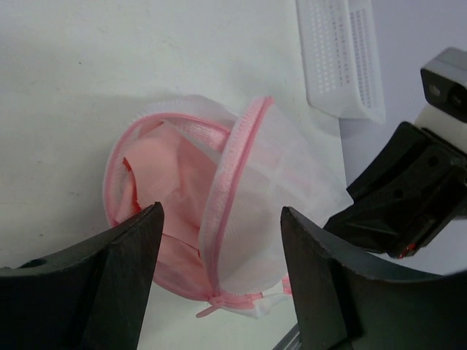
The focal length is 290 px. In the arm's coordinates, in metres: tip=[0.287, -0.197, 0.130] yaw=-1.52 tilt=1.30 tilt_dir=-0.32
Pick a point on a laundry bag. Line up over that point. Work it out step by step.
Laundry bag: pixel (222, 170)
Going straight down, the gripper lands at: (221, 210)
Offset right in the image: about -0.011 m
Offset up in the image: about 0.018 m
Image right, in the arm's axes = (cos(yaw), sin(yaw)) = (cos(-1.52), sin(-1.52)) = (0.051, -0.999)
Image up, in the arm's axes = (-sin(yaw), cos(yaw)) = (0.999, 0.051)
Move = offset right * image right + offset up * image up = -0.011 * (0.051, -0.999) + 0.018 * (0.999, 0.051) = (0.017, 0.012) m
New position = tip + move = (0.287, -0.197) + (0.017, 0.012) = (0.304, -0.185) m
Distance to move = sqrt(0.017^2 + 0.012^2) = 0.021 m
Already lined up (within 0.02 m)? 0.021 >= 0.02, so no
